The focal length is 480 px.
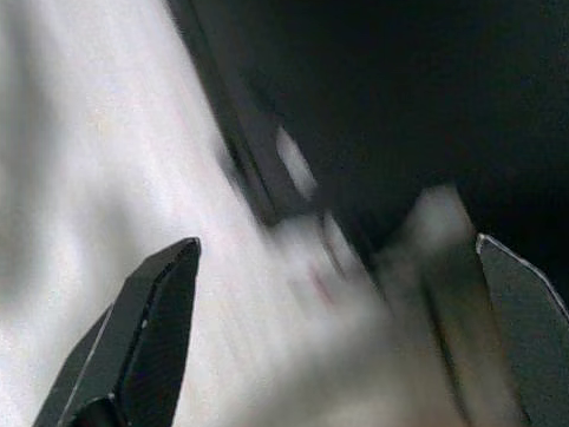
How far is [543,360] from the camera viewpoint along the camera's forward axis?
0.087m

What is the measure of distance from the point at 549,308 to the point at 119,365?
0.073 meters

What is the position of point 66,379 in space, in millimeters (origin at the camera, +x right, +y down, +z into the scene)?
(-33, 25, 75)

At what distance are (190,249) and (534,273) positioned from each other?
0.072 m

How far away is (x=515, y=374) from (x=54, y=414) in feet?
0.278

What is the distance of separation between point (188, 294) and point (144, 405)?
2.8 centimetres

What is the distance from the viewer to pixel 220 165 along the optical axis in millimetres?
767

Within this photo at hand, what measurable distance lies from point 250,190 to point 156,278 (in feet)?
2.126

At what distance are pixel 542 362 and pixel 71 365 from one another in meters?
0.081

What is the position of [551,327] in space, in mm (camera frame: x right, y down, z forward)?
(47, 20, 83)

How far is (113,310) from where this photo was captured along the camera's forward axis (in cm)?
8.5

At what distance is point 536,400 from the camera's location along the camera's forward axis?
0.299 feet

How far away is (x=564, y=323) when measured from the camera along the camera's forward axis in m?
0.079

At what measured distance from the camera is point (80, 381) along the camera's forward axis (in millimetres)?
74

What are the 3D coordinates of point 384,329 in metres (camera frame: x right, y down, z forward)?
(0.164, 0.189, 0.793)

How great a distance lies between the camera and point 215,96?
30.49 inches

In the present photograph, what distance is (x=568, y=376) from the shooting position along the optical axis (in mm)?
79

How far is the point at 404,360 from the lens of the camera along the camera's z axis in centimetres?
80.1
